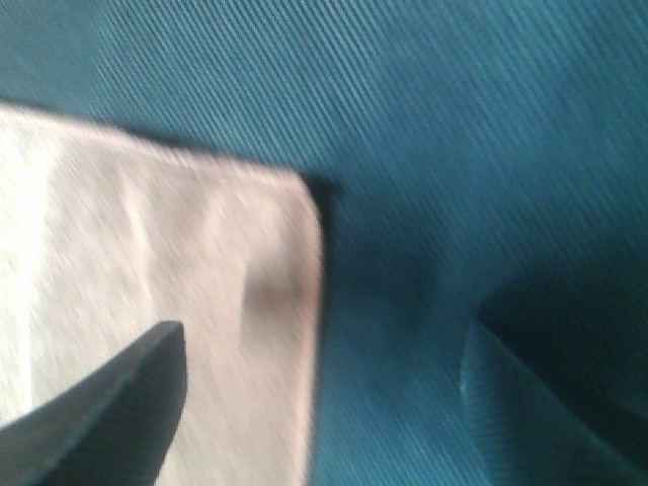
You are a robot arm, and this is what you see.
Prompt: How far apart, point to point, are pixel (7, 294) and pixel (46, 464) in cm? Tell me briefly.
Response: Best guess: 12.2 cm.

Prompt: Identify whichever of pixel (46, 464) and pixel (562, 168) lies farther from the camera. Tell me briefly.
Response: Pixel (562, 168) lies farther out.

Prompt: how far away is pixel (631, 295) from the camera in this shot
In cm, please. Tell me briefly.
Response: It's 10.6 cm away.

